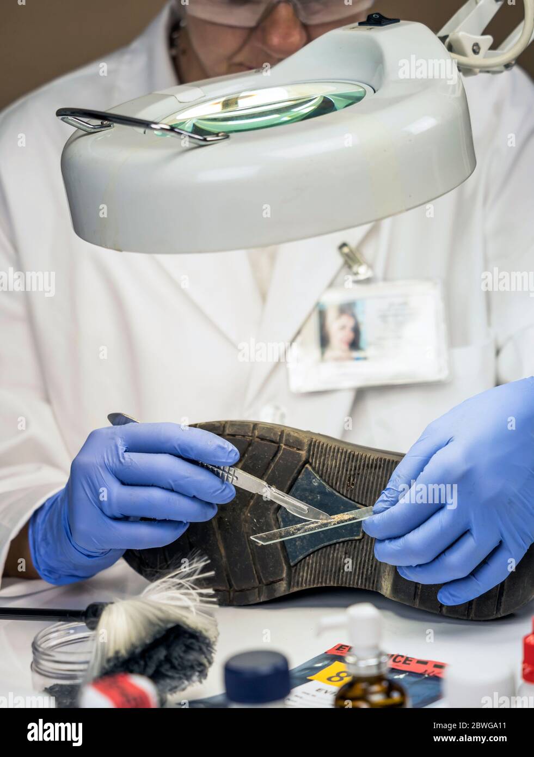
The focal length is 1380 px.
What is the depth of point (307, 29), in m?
0.996
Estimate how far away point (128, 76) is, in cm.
109.9
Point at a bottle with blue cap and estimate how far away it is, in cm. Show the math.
Pixel: (257, 679)
Endpoints: (225, 681), (289, 678)
Size in pixels = sqrt((289 - 225)^2 + (681 - 678)^2) = 64 px
Real size ≈ 3.4 cm
Distance from the camera = focal length * real size / size in pixels = 1380 * 3.4 / 64 = 73.3 cm
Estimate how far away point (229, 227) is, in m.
0.641
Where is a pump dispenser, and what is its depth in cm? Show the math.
Pixel: (365, 662)
Endpoints: (351, 605), (376, 708)
Size in pixels = sqrt((376 - 351)^2 + (708 - 605)^2) = 106 px
Real size ≈ 5.2 cm
Distance from the camera = focal length * real size / size in pixels = 1380 * 5.2 / 106 = 67.7 cm
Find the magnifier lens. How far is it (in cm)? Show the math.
Pixel: (268, 108)
Endpoints: (165, 122), (364, 91)
Size in pixels = sqrt((364 - 165)^2 + (122 - 91)^2) = 201 px
Real size ≈ 10.2 cm
Distance from the camera = focal length * real size / size in pixels = 1380 * 10.2 / 201 = 70.0 cm
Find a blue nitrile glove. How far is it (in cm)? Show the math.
Pixel: (128, 497)
Endpoints: (32, 555), (223, 440)
Size in pixels = sqrt((223 - 32)^2 + (555 - 440)^2) = 223 px
Real size ≈ 14.2 cm
Distance from the camera = focal length * real size / size in pixels = 1380 * 14.2 / 223 = 87.9 cm
